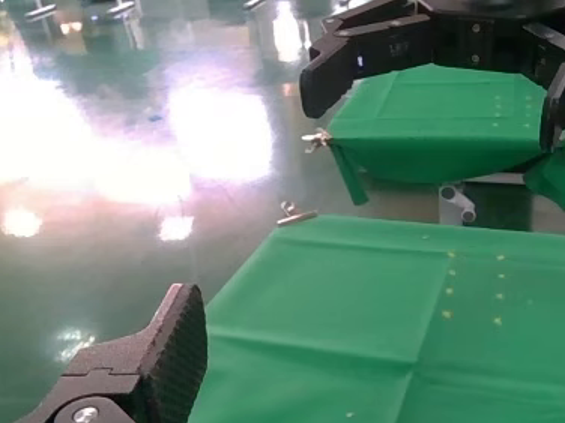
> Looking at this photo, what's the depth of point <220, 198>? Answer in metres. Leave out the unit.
2.902
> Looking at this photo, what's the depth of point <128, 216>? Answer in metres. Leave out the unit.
2.824
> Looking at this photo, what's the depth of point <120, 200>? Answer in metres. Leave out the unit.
2.969
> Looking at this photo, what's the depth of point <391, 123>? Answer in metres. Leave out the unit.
1.582
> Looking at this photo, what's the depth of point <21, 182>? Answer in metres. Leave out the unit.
3.199
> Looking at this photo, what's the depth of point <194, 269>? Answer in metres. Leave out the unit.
2.437
